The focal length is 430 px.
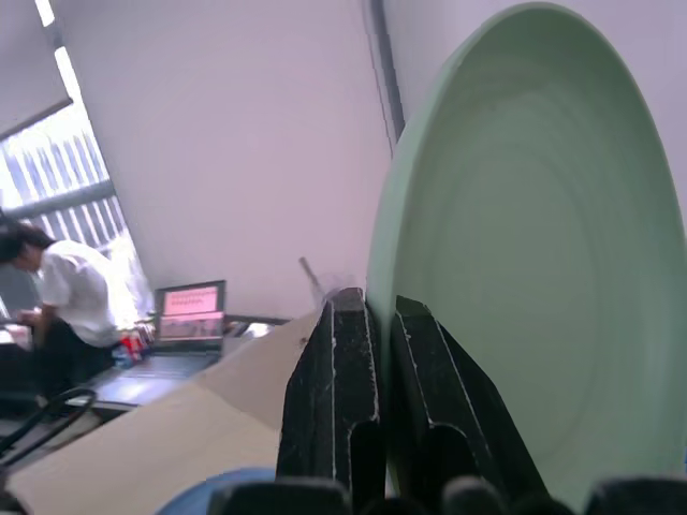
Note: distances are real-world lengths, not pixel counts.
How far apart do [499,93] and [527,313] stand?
73 millimetres

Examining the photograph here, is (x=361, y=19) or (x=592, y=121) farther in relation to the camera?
(x=361, y=19)

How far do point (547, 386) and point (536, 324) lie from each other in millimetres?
22

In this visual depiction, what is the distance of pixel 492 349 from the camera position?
0.132 metres

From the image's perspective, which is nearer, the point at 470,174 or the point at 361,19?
the point at 470,174

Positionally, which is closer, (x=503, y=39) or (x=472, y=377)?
(x=472, y=377)

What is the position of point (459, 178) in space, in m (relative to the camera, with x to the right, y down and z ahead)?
(0.037, -0.024, 0.127)

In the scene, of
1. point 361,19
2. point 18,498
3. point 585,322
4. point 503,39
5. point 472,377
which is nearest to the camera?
point 472,377

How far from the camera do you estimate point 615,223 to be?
17.5 centimetres

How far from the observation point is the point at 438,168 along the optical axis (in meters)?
0.120

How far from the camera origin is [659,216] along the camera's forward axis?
0.183 metres

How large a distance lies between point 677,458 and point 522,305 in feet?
0.323

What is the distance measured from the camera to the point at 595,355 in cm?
16.5

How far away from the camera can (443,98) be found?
9.2 cm

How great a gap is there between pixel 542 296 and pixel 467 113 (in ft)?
0.235

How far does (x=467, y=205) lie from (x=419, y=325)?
64mm

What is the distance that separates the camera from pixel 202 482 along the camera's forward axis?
0.493 metres

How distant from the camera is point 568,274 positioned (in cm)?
16.0

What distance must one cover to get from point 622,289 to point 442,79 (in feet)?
0.462

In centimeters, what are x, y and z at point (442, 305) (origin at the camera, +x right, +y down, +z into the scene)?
(3.0, 1.3, 12.0)

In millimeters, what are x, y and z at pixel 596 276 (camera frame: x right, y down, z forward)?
(105, 7, 171)

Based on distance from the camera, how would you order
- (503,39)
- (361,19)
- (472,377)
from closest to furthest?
(472,377)
(503,39)
(361,19)

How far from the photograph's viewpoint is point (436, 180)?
0.119 m
